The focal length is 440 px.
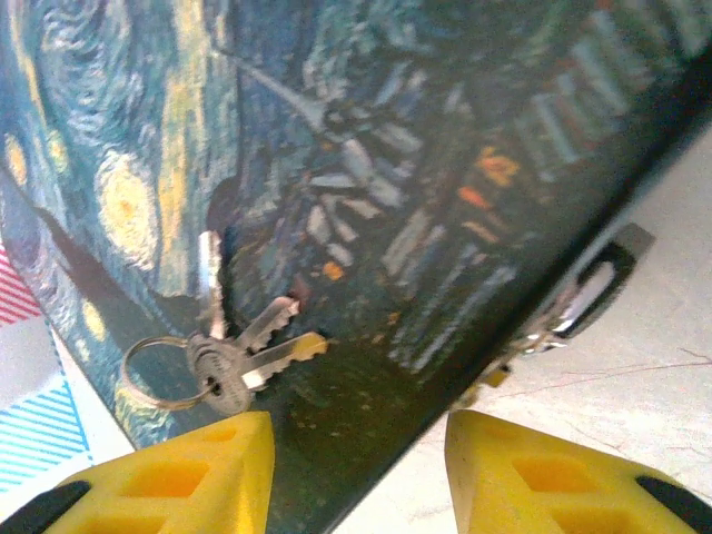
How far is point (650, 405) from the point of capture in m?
0.127

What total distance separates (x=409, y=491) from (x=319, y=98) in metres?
0.183

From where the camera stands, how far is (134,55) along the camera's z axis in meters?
0.095

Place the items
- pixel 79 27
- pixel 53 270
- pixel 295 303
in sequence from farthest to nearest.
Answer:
pixel 53 270, pixel 79 27, pixel 295 303

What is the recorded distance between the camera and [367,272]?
68 millimetres

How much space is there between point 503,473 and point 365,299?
0.108 ft

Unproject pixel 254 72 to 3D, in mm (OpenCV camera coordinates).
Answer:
(-17, -33, 74)

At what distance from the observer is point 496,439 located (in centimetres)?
7.5

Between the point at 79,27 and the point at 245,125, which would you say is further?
the point at 79,27

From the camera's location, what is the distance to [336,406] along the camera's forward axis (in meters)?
0.081

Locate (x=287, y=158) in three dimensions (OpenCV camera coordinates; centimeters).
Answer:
(-1.1, -1.9, 7.4)

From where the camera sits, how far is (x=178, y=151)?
0.306 feet

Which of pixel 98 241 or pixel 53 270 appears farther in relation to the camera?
pixel 53 270

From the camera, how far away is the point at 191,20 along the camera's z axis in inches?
3.19

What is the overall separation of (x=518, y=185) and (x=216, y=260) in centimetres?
6.5

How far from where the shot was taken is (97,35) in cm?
10.2

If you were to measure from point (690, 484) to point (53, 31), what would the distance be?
8.58 inches
